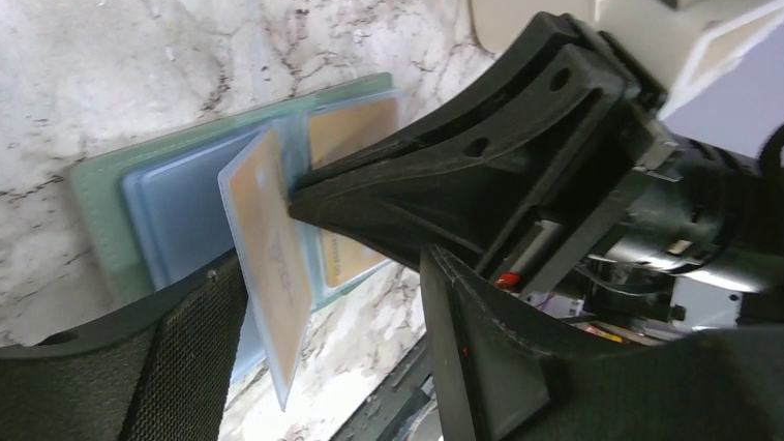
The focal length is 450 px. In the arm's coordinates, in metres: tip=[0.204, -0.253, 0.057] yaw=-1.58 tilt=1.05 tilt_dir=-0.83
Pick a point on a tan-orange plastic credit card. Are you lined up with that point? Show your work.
Tan-orange plastic credit card: pixel (344, 129)
Going straight down, the gripper lands at: (240, 226)
Gap right in the picture: about 0.057 m
Gap up in the picture: about 0.034 m
Picture right, in the arm's axes = (cos(yaw), sin(yaw)) = (cos(-1.58), sin(-1.58)) = (-0.009, -1.000)
Picture up, in the arm's axes = (-sin(yaw), cos(yaw)) = (1.000, -0.009)
Move = gap right * picture right + gap up * picture up = 0.057 * (-0.009, -1.000) + 0.034 * (1.000, -0.009) = (0.033, -0.057) m
Goal = tip + move = (0.204, -0.253) + (0.033, -0.057) = (0.237, -0.310) m
Length of the move = sqrt(0.033^2 + (-0.057)^2) = 0.066 m
Lined up (within 0.02 m)? 0.066 >= 0.02, so no
